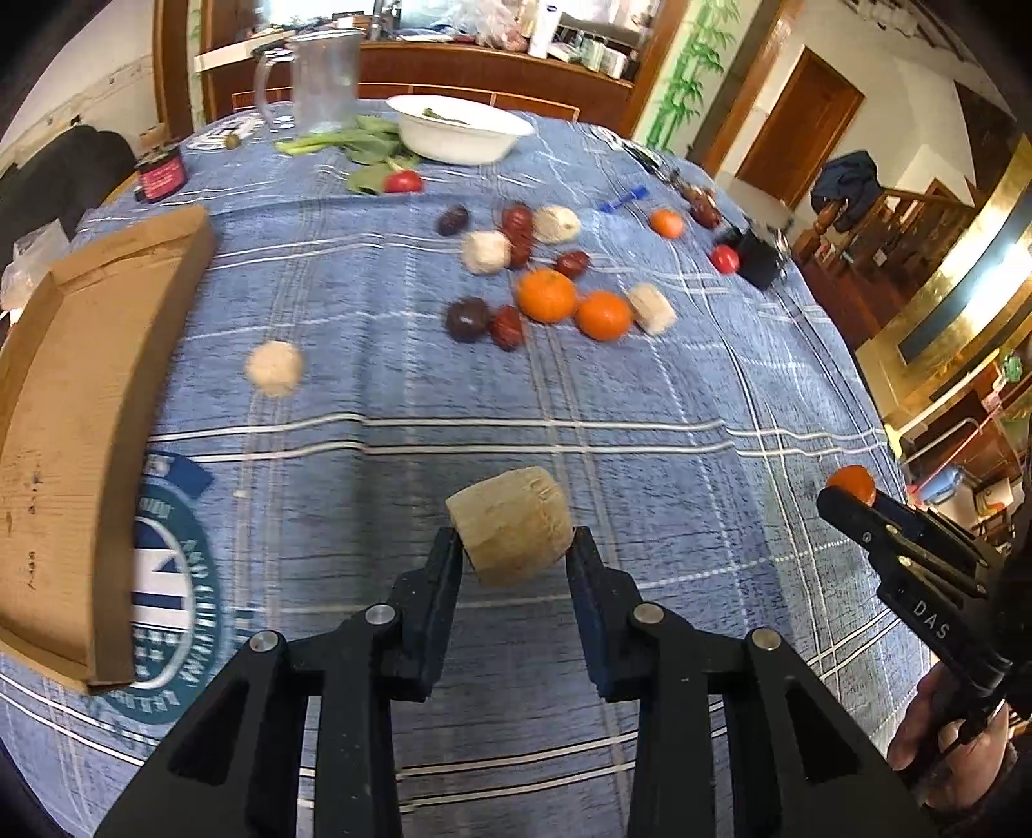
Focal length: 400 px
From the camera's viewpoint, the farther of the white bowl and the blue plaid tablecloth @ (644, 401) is the white bowl.
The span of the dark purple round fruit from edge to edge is 0.026 m.
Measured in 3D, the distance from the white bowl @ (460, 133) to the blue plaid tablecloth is 0.288 m.
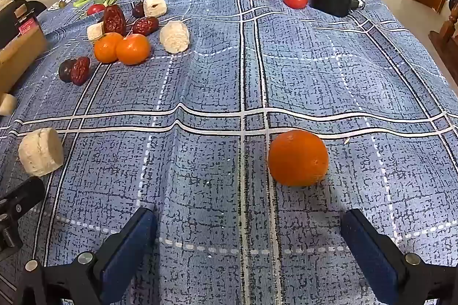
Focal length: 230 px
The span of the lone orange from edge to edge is 0.030 m.
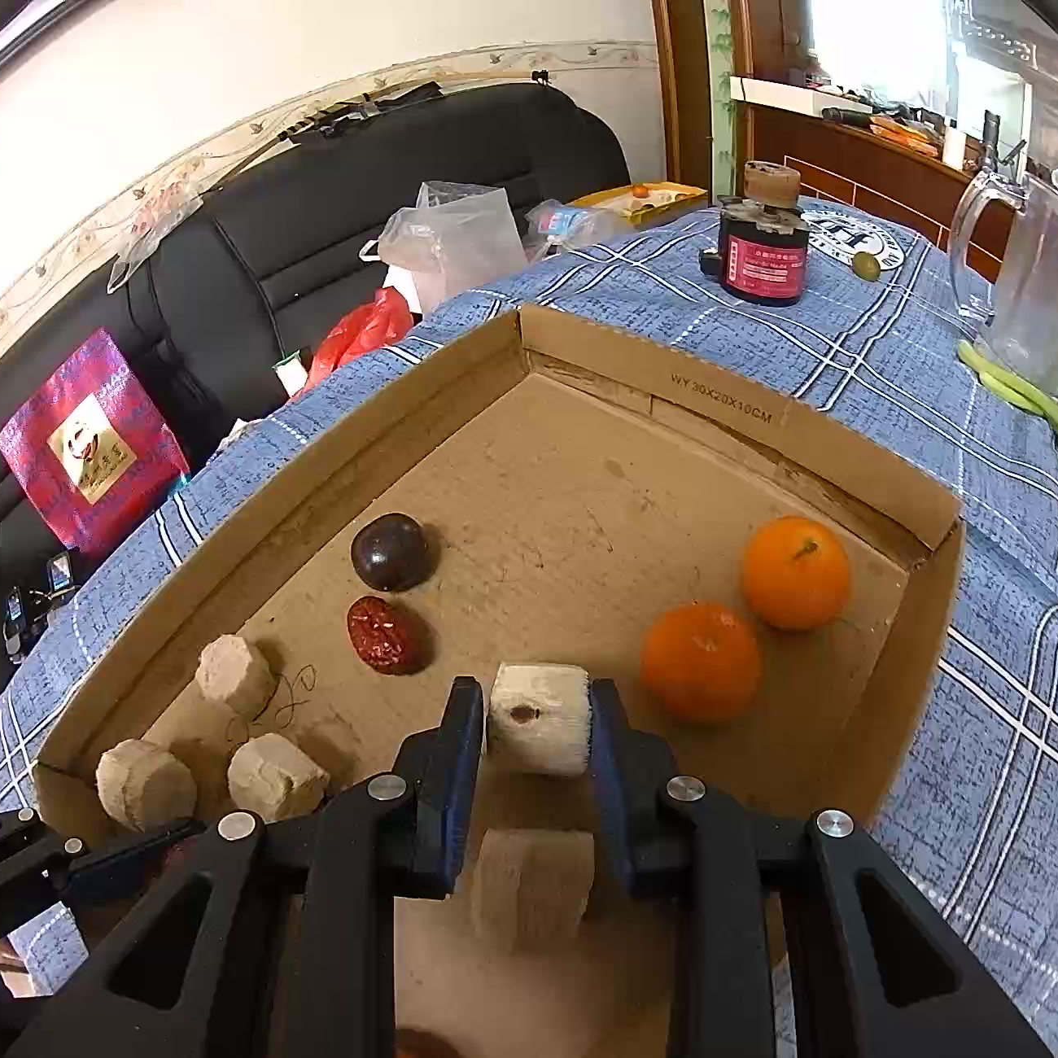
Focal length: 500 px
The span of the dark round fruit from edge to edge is 0.027 m.
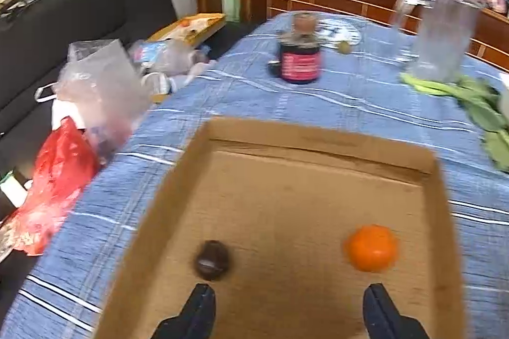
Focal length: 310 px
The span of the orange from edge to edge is 0.038 m.
